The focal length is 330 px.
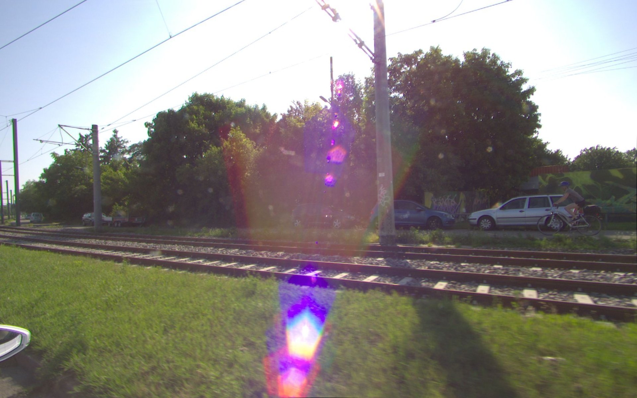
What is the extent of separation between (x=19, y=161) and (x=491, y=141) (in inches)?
2071

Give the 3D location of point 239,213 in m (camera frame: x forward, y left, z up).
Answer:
(25.09, 6.12, -0.63)

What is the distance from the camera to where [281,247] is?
11.8m

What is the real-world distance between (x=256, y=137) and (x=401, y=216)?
73.5 ft

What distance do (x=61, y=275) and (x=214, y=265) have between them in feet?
10.0

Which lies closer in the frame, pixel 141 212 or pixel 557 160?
pixel 141 212

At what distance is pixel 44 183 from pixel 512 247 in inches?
2368

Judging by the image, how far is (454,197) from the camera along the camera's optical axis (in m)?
26.7

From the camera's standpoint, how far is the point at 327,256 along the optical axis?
29.9 ft

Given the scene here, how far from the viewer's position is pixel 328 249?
1083cm

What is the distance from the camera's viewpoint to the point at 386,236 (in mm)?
10789

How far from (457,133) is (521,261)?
85.9 ft

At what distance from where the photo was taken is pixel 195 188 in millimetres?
25076

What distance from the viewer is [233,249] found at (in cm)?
1083

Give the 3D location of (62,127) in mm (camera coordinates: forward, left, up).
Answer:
(21384, 16859, 4869)

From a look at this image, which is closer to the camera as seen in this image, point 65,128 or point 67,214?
point 65,128

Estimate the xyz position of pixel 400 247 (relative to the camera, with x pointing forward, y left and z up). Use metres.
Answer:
(9.60, -2.40, -1.19)

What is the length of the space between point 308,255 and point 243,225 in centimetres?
1521

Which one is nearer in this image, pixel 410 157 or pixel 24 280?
pixel 24 280

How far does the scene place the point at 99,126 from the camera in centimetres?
2325

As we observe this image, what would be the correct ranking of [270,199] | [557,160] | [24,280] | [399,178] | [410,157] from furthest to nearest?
1. [557,160]
2. [270,199]
3. [410,157]
4. [399,178]
5. [24,280]

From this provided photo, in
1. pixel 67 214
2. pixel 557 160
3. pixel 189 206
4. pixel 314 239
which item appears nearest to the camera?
pixel 314 239

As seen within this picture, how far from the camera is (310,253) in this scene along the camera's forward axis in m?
9.49
